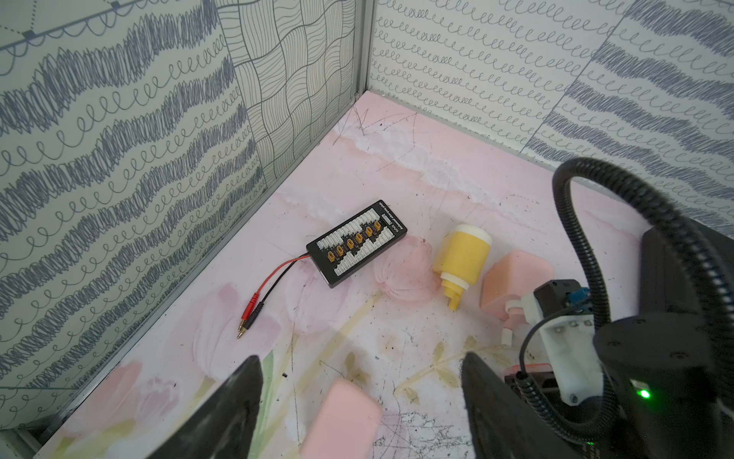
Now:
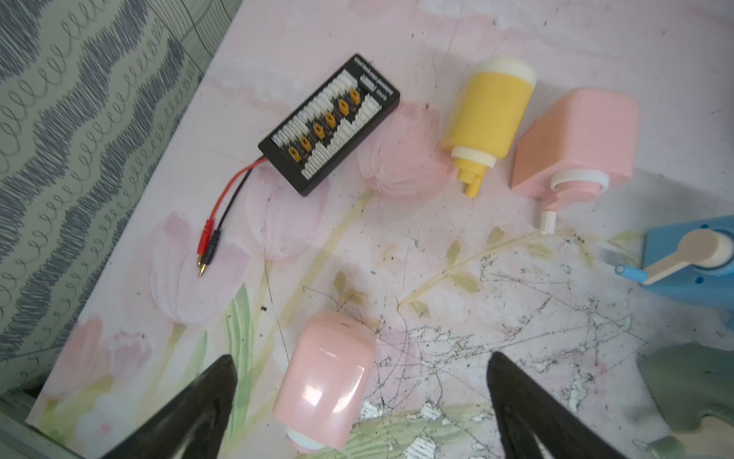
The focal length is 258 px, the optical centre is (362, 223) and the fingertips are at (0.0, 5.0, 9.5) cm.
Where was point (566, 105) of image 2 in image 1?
[510, 259]
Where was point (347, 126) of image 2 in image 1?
[370, 244]
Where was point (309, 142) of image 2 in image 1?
[342, 250]
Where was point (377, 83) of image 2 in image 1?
[393, 221]
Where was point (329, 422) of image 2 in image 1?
out of view
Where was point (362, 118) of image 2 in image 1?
[381, 241]
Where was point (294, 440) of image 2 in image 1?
out of view
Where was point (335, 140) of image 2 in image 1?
[361, 252]
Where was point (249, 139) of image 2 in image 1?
[297, 239]
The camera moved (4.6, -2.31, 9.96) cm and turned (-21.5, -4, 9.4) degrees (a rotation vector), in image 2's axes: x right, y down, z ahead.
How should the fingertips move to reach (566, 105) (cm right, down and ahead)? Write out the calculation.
In image 1: (510, 259)
Lens distortion: small
With the camera's turn undone = (510, 259) rotated by (21.5, 4, -9.4) degrees = (537, 132)
Shift in x = 537 - 566 = -29 px
Pixels from centre = 537 - 362 = 175 px
Depth = (focal length * move right - pixels from centre * move ahead) / shift = (258 * 4.6 - 175 * 9.96) / (-29) = (1186.8 - 1743) / (-29) = -556.2 / (-29) = 19.2 cm
Right of the camera ~ 15.3 cm
Down from the camera ~ -8.2 cm
Offset = (right, down, depth) - fingertips = (15.3, -8.2, 19.2) - (0.0, 5.0, 9.5) = (15.3, -13.2, 9.7) cm
Between the fingers? no
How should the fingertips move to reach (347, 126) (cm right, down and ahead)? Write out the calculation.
In image 1: (370, 244)
Lens distortion: small
With the camera's turn undone = (370, 244) rotated by (21.5, 4, -9.4) degrees = (384, 142)
Shift in x = 384 - 347 = 37 px
Pixels from centre = 384 - 362 = 22 px
Depth = (focal length * move right - pixels from centre * move ahead) / shift = (258 * 4.6 - 22 * 9.96) / 37 = (1186.8 - 219.12) / 37 = 967.68 / 37 = 26.2 cm
Right of the camera ~ -1.5 cm
Down from the camera ~ -9.2 cm
Offset = (right, down, depth) - fingertips = (-1.5, -9.2, 26.2) - (0.0, 5.0, 9.5) = (-1.5, -14.2, 16.7) cm
Between the fingers? no
